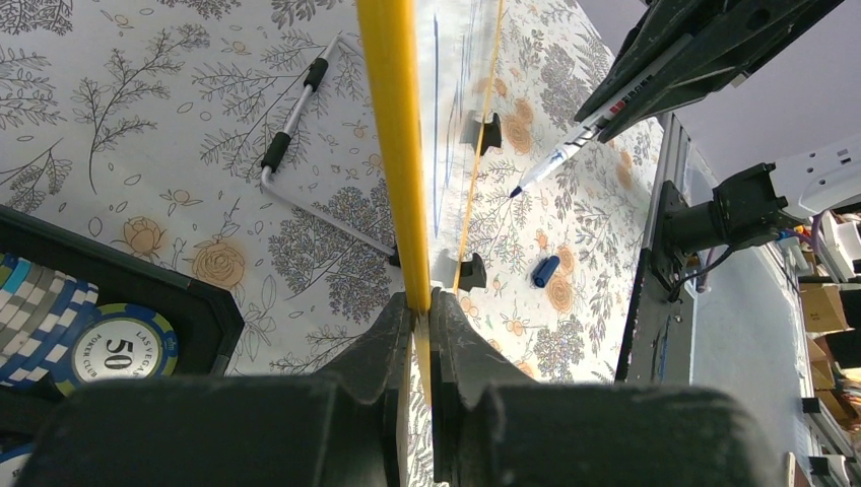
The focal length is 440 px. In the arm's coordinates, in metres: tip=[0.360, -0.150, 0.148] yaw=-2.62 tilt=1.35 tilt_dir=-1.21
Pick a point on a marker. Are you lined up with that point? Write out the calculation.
Marker: at (587, 129)
Spot straight below the gripper: (287, 358)
Offset right in the image: about 0.086 m
Offset up in the image: about 0.103 m
Image right, in the arm's axes = (cos(yaw), sin(yaw)) = (cos(-2.62), sin(-2.62)) = (-0.867, -0.498)
Image up, in the arm's axes = (-sin(yaw), cos(yaw)) = (0.498, -0.867)
Move = offset right * image right + offset up * image up = 0.086 * (-0.867, -0.498) + 0.103 * (0.498, -0.867) = (-0.023, -0.132) m
Target = tip + move = (0.360, -0.150) + (-0.023, -0.132) = (0.337, -0.282) m
Length of the move = sqrt((-0.023)^2 + (-0.132)^2) = 0.134 m
Lined up (within 0.02 m)? 0.134 >= 0.02, so no
